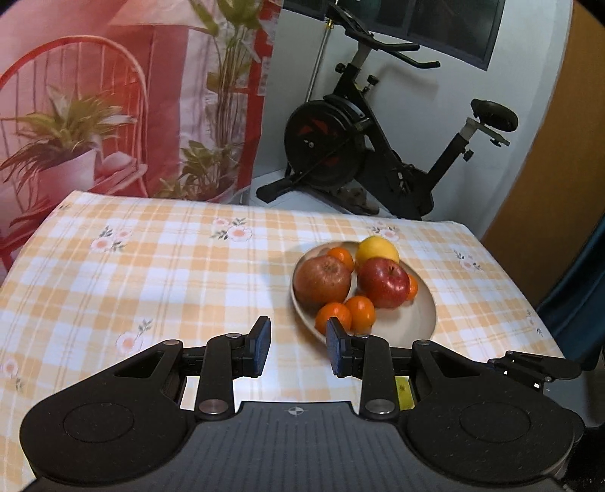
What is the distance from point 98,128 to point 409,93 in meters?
1.37

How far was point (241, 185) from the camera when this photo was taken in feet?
3.49

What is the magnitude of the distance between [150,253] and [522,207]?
951mm

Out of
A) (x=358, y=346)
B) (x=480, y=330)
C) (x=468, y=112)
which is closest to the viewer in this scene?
(x=358, y=346)

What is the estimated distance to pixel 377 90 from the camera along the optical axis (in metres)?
1.29

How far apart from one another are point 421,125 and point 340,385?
138.9cm

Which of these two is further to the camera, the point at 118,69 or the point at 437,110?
the point at 437,110

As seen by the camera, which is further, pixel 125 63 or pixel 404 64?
pixel 404 64

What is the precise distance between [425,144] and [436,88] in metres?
0.31

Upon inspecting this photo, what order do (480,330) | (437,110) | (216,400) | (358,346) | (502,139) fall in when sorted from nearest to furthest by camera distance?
(216,400) < (358,346) < (480,330) < (502,139) < (437,110)

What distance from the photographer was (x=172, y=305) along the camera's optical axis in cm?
30.2

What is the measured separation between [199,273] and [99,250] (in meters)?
0.16

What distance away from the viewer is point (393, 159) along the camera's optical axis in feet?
3.22

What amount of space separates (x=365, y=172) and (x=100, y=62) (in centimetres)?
119.3

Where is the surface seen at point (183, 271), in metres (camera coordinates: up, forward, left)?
(-0.019, 0.344, 0.144)

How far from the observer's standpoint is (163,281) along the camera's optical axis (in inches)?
12.73

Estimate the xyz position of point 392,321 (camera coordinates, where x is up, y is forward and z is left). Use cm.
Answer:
(-8.3, 34.3, -12.4)

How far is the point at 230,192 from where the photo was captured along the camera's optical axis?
39.89 inches

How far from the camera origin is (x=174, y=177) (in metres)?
0.73

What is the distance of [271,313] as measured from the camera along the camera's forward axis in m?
0.33

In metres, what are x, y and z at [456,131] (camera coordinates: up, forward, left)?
(0.617, 1.130, -0.793)

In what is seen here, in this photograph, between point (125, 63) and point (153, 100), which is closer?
point (125, 63)

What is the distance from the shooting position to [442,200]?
1.34m
